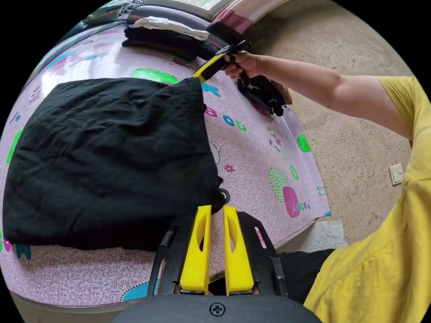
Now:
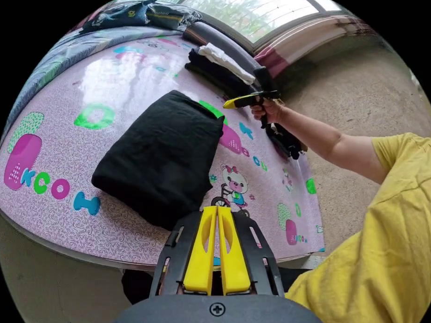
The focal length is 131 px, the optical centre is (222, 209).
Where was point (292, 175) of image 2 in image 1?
[279, 134]
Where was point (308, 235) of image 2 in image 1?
[310, 200]
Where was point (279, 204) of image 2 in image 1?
[271, 170]
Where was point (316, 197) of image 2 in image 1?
[311, 155]
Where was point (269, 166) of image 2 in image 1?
[248, 125]
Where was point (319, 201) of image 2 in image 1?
[316, 159]
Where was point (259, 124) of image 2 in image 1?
[229, 81]
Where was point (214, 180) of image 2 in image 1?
hidden
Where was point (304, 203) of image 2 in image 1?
[299, 164]
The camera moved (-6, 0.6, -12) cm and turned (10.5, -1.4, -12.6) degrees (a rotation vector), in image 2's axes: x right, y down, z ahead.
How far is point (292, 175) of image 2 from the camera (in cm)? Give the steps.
Match in image 1: (279, 134)
Lens distortion: too large to triangulate
Estimated depth: about 81.6 cm
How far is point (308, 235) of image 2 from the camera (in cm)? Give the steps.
Match in image 1: (310, 200)
Lens distortion: too large to triangulate
Estimated depth: about 77.9 cm
